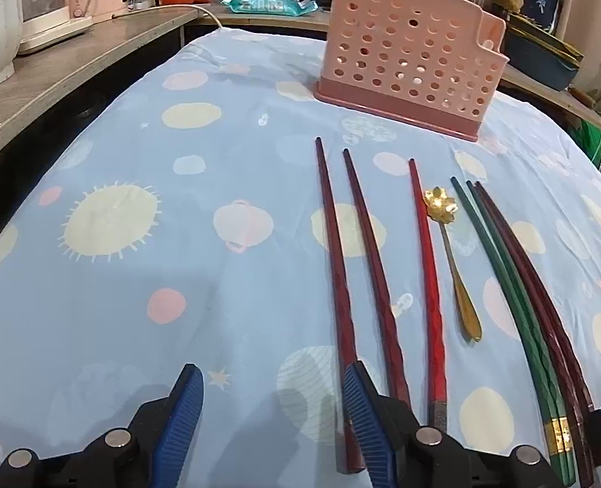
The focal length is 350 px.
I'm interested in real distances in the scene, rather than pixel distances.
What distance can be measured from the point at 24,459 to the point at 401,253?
204 mm

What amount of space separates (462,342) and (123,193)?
224 millimetres

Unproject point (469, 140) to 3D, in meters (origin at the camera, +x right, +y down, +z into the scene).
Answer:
(0.182, -0.113, 0.335)

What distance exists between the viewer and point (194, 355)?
0.472ft

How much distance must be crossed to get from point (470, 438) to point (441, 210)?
0.15 meters

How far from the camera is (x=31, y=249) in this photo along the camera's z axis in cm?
17.0

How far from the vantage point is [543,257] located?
22.7cm

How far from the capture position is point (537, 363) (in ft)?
0.52

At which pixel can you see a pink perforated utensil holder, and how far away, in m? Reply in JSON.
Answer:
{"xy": [408, 57], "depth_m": 0.292}

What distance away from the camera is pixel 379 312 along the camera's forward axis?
0.17 m

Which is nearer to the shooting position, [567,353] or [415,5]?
[567,353]

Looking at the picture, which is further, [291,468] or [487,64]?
[487,64]

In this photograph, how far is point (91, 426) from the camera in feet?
0.37

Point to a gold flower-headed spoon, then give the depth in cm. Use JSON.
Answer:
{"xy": [453, 262], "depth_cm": 20.8}

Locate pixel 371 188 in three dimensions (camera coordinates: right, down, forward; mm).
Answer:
(51, -40, 244)

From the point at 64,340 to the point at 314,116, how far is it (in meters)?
0.27

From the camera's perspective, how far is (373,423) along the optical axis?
8.4 centimetres

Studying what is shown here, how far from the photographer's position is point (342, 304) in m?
0.17

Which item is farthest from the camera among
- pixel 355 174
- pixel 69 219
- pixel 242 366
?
pixel 355 174
